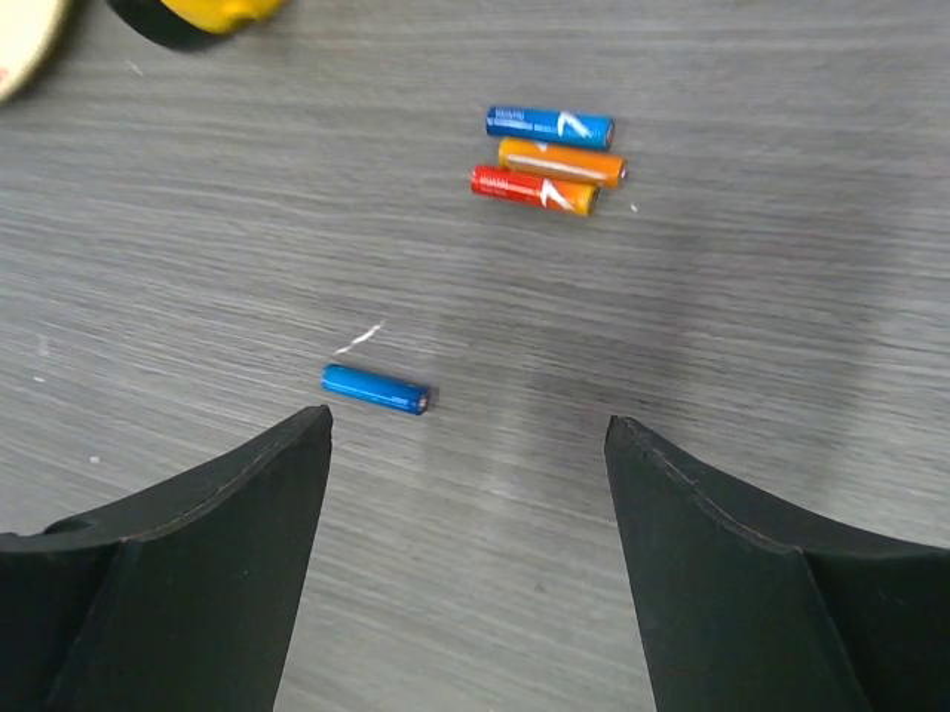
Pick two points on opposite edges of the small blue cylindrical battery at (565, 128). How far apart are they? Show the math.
Actual span ≈ 4.4 cm
Edges: (485, 119), (612, 134)
Span in the image = √((612 - 485)² + (134 - 119)²) = 128 px
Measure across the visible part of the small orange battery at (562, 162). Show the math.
Actual span ≈ 4.3 cm
Edges: (499, 151), (625, 174)
Span in the image = √((625 - 499)² + (174 - 151)²) = 128 px
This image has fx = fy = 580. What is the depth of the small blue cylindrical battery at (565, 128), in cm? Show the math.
Distance from the camera = focal length × actual span / span in the image = 580 × 4.4 / 128 = 19.9 cm
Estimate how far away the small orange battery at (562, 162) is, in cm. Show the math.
Distance from the camera = focal length × actual span / span in the image = 580 × 4.3 / 128 = 19.5 cm
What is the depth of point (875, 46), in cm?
16.8
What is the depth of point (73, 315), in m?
0.28
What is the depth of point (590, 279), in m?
0.20
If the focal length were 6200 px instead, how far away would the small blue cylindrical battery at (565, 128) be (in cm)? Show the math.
Distance from the camera = focal length × actual span / span in the image = 6200 × 4.4 / 128 = 213.1 cm
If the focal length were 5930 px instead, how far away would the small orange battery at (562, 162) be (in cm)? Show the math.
Distance from the camera = focal length × actual span / span in the image = 5930 × 4.3 / 128 = 199.2 cm
